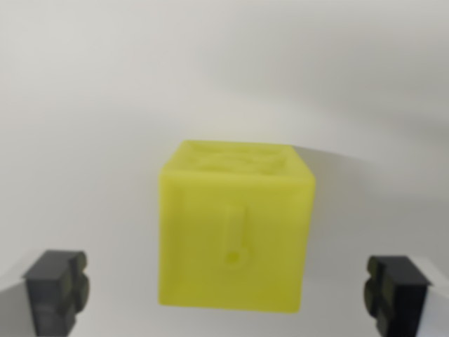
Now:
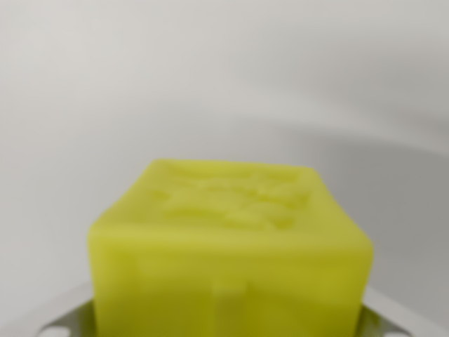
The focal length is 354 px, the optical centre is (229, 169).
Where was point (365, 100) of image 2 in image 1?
[418, 120]
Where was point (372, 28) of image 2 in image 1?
[430, 23]
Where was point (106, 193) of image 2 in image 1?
[73, 244]
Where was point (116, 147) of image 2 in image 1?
[83, 186]
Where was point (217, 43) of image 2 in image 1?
[217, 46]
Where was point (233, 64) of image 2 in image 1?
[238, 75]
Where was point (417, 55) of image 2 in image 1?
out of view
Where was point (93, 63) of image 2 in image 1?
[48, 75]
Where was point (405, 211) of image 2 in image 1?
out of view
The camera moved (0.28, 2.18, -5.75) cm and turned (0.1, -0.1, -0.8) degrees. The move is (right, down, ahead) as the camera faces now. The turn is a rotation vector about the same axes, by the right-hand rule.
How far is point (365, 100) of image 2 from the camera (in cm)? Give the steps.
In image 1: (418, 120)
Lens distortion: small
Corrected for the turn = (418, 120) rotated by (-0.1, 0.1, 0.8) degrees = (419, 123)
Parallax in x = 419 - 365 = 54 px
Pixels from centre = 419 - 229 = 190 px
Depth = (focal length * move right - pixels from centre * move ahead) / parallax = (354 * 0.28 - 190 * (-5.75)) / 54 = (99.12 - (-1092.5)) / 54 = 1191.62 / 54 = 22.1 cm
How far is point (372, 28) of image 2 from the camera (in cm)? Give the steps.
In image 1: (430, 23)
Lens distortion: small
Corrected for the turn = (430, 23) rotated by (-0.1, 0.1, 0.8) degrees = (433, 26)
Parallax in x = 433 - 372 = 61 px
Pixels from centre = 433 - 229 = 204 px
Depth = (focal length * move right - pixels from centre * move ahead) / parallax = (354 * 0.28 - 204 * (-5.75)) / 61 = (99.12 - (-1173)) / 61 = 1272.12 / 61 = 20.9 cm
